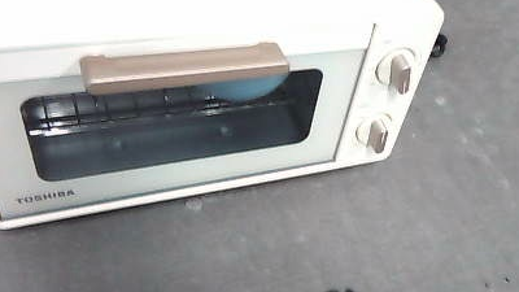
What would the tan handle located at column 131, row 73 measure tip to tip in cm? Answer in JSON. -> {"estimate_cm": 13.2}
